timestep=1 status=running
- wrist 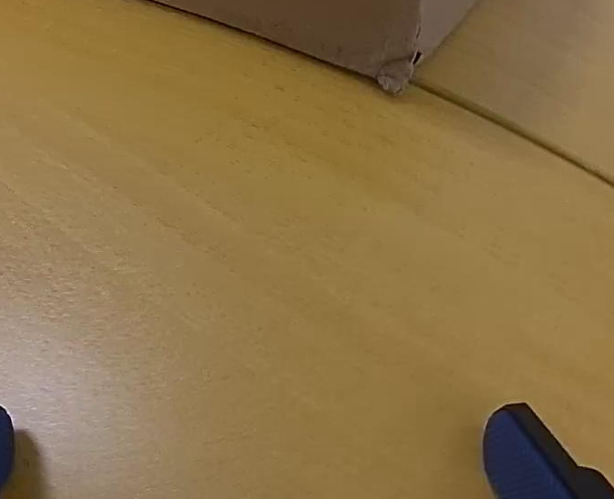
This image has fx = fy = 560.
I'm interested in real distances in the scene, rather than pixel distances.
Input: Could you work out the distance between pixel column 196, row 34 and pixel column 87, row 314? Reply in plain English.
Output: I get 11.2 centimeters.
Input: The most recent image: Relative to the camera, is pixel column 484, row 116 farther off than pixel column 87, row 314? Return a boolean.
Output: True
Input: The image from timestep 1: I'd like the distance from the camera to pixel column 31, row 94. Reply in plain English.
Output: Maybe 16.1 centimeters.
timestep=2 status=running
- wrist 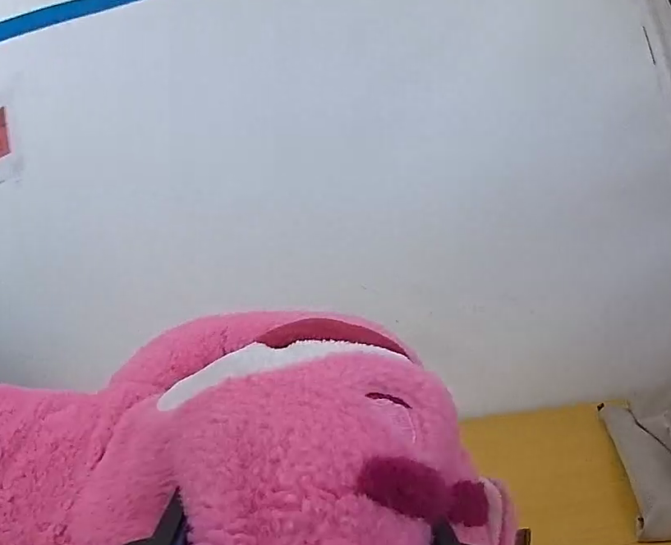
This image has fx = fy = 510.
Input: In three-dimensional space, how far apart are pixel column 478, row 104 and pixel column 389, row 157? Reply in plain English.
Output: I'd say 17.5 centimeters.
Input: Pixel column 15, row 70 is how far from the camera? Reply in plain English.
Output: Approximately 87.8 centimeters.
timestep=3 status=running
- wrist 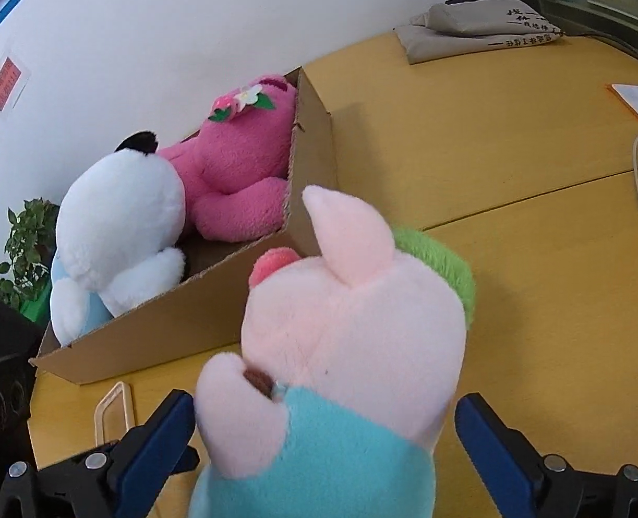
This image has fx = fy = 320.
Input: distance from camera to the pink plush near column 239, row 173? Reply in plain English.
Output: It's about 30.5 centimeters away.
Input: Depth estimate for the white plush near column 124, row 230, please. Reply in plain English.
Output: Roughly 23.9 centimeters from the viewpoint.
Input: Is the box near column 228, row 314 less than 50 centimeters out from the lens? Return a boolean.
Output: True
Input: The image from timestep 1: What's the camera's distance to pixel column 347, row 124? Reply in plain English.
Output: Pixel column 347, row 124 sits about 16.2 centimeters away.
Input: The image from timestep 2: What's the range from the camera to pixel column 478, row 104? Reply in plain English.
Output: 77.7 centimeters.
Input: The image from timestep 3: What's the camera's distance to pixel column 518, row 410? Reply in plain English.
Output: Somewhere near 12.7 centimeters.
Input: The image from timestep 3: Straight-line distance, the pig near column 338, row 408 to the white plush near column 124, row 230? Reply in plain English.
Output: Around 24.1 centimeters, point to point.
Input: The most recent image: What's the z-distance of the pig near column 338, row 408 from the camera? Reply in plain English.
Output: 8.7 centimeters or so.
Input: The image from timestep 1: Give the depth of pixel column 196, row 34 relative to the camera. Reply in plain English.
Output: 18.4 centimeters.
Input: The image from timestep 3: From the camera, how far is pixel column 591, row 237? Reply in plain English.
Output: Maybe 15.9 centimeters.
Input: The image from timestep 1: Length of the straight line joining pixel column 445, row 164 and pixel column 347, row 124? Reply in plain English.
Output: They're about 3.1 centimeters apart.
